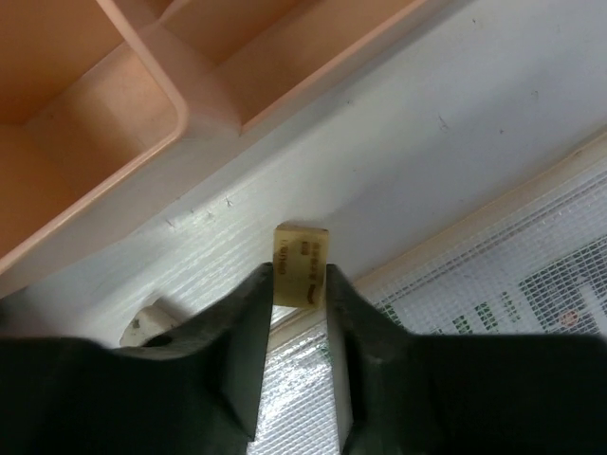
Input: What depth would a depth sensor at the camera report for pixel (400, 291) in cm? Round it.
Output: Close to 16 cm.
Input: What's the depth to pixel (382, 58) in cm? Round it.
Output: It's about 14 cm away.
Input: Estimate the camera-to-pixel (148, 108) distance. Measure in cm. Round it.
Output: Estimated at 15 cm.
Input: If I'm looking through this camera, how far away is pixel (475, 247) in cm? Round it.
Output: It's roughly 16 cm from the lens.
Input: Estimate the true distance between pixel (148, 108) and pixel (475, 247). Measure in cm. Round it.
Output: The distance is about 15 cm.
